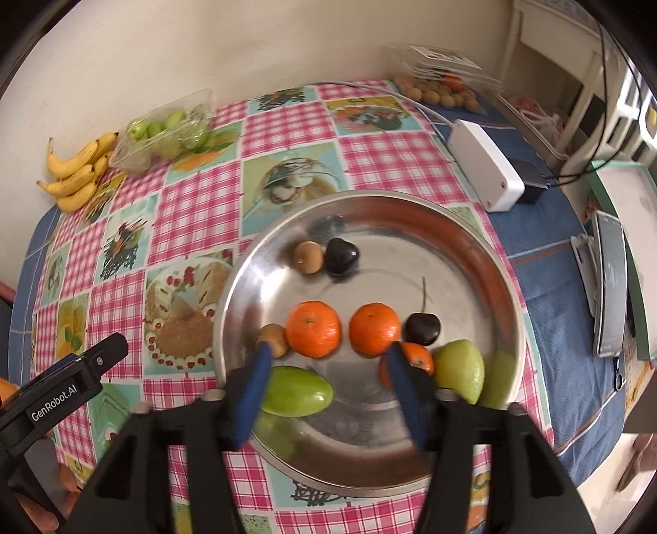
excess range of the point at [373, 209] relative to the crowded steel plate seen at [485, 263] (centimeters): 3.1
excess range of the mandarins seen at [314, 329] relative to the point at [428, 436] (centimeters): 10.3
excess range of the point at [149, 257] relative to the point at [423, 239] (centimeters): 3.2
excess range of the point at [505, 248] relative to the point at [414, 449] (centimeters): 6.0
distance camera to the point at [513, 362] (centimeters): 14.4
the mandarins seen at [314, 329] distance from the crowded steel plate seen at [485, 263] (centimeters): 14.7
